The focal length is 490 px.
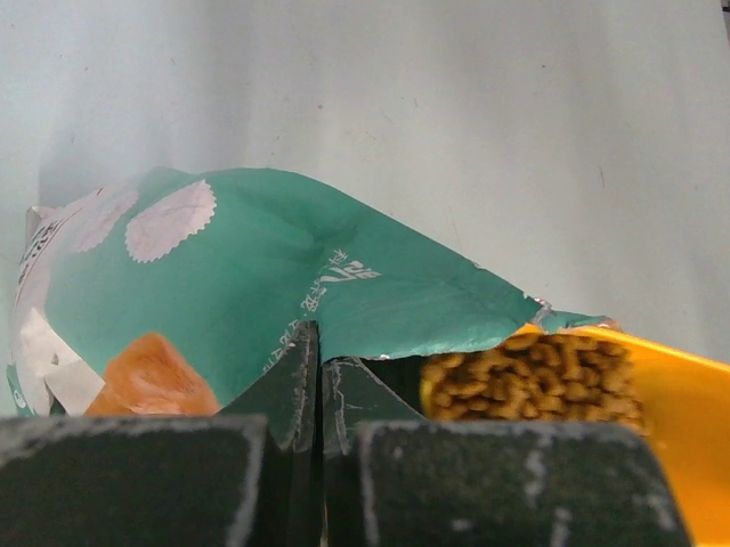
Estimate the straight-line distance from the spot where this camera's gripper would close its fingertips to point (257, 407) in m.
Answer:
0.065

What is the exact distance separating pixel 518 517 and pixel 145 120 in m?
0.480

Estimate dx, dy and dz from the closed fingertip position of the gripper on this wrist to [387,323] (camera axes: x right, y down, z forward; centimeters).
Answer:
(1.9, -0.6, -1.8)

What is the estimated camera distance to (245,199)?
0.606 feet

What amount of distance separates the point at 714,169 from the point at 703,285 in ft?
0.515

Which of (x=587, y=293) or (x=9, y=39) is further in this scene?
(x=587, y=293)

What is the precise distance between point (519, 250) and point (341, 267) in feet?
1.380

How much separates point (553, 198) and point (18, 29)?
0.556 m

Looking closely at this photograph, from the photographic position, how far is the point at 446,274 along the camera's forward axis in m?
0.151

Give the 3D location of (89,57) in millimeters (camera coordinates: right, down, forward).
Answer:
(-251, -197, 426)

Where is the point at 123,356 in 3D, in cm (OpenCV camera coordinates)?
(-8.9, 3.0, 17.3)

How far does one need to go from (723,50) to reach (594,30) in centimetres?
21.1

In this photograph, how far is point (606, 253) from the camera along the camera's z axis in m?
0.576

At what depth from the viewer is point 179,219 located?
0.620ft

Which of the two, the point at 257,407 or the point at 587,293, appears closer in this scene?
the point at 257,407

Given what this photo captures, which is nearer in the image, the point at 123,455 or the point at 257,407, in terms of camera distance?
the point at 123,455

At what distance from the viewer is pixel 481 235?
20.76 inches

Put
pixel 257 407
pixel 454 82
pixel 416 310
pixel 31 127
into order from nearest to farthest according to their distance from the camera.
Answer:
pixel 257 407
pixel 416 310
pixel 31 127
pixel 454 82

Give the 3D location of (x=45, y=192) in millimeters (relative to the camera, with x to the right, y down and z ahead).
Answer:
(-273, -70, 396)

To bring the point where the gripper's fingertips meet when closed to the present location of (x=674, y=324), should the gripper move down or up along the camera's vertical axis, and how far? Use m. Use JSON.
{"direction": "down", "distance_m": 0.039}

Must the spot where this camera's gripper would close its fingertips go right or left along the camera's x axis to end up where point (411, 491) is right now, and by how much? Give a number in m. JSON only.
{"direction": "right", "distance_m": 0.016}

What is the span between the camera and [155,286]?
17.7 centimetres

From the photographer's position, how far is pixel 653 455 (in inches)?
1.39

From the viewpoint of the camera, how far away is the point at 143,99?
1.429ft

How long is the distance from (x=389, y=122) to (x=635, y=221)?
1.045 ft

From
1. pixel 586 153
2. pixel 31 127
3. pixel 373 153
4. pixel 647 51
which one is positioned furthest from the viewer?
pixel 647 51

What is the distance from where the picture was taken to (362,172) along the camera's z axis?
49.4 cm
